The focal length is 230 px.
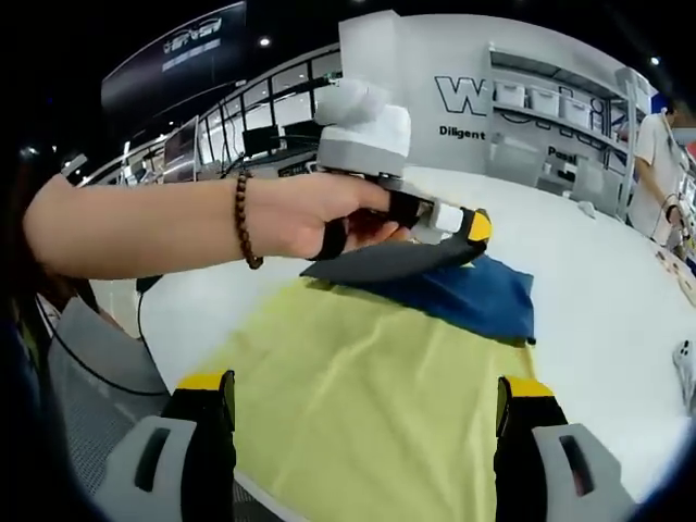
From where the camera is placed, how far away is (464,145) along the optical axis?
209.0 cm

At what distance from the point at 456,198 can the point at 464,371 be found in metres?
0.548

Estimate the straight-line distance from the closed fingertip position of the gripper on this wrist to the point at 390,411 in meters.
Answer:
0.085

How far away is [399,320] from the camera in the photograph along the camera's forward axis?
265 millimetres

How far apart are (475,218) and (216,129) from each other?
639.4 centimetres

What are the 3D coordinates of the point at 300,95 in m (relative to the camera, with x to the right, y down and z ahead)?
(-1.036, -3.063, 2.987)

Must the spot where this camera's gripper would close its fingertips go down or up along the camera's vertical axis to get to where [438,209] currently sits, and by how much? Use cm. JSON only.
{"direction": "up", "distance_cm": 10.3}

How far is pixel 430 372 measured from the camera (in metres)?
0.205

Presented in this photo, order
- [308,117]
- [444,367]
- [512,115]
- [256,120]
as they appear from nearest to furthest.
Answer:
1. [444,367]
2. [512,115]
3. [308,117]
4. [256,120]

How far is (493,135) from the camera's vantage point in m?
1.608

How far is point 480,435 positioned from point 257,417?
206 millimetres

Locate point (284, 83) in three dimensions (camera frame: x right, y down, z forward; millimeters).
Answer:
(-1382, -3431, 2924)

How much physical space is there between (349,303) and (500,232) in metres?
0.371

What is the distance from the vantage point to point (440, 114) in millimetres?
2008

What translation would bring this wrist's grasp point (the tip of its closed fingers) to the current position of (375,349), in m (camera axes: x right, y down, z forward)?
(0.005, 0.026, 0.107)

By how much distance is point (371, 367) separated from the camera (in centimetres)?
21.7

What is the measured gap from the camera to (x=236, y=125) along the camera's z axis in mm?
3843

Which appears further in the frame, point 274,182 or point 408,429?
point 408,429

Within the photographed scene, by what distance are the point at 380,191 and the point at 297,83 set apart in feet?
14.267

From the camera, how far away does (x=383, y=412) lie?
6.95 inches

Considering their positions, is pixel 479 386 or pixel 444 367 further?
pixel 444 367

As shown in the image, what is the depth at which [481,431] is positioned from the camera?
0.476 ft

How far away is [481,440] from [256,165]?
2529 millimetres

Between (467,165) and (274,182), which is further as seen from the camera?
(467,165)

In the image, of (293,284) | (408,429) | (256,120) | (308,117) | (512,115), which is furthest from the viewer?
(256,120)

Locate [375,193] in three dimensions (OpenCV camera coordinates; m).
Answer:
(0.011, -0.057, 0.159)

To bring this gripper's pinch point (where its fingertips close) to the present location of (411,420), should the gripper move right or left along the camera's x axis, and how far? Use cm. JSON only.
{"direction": "right", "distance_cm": 3.3}
